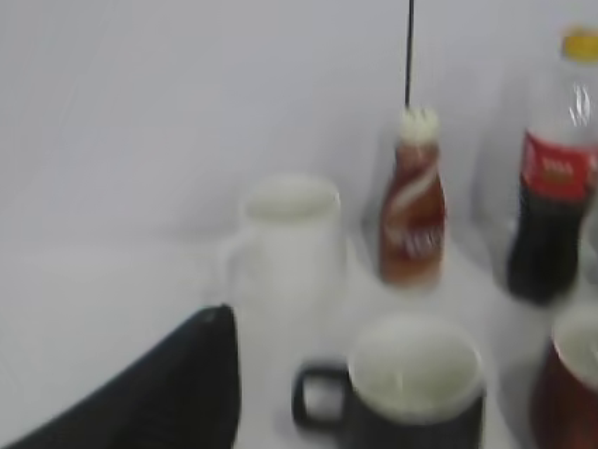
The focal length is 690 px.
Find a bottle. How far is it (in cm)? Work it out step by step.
Position in the image: (563, 152)
Edge pixels: (544, 304), (579, 29)
Size in the image = √((579 - 544)² + (304 - 29)²) = 277 px
Actual size ≈ 22.5 cm
Distance from the camera = focal length · actual size / size in the image = 690 · 22.5 / 277 = 56.0 cm
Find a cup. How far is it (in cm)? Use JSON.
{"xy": [407, 427], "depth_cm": 37.4}
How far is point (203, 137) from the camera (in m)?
0.611
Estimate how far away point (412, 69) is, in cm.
61.4
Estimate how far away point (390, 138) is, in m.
0.641
